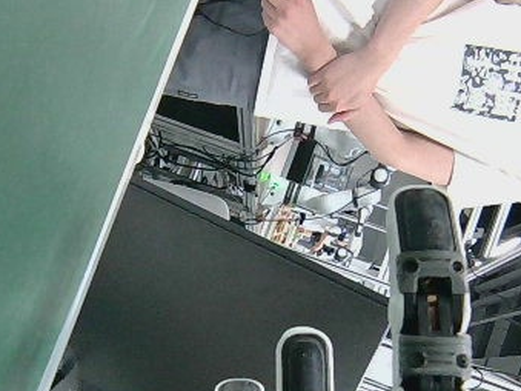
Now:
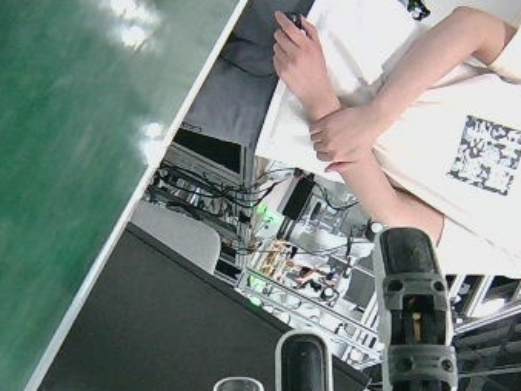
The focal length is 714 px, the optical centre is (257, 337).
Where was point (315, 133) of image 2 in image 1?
[314, 85]
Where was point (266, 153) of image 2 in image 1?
[265, 111]
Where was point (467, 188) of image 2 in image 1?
[474, 119]
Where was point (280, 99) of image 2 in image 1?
[273, 55]
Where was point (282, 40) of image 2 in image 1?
out of view
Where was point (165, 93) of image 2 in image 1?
out of view
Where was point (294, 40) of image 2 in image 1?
out of view
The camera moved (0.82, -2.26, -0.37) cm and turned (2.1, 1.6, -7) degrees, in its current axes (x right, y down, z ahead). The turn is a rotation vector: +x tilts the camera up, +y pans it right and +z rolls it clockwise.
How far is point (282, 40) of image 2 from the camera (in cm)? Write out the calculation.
Same point in image 1: out of view, so can't triangulate
Depth ≈ 118.9 cm
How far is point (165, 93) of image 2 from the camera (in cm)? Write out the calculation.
Same point in image 1: out of view, so can't triangulate
Depth ≈ 22.0 cm
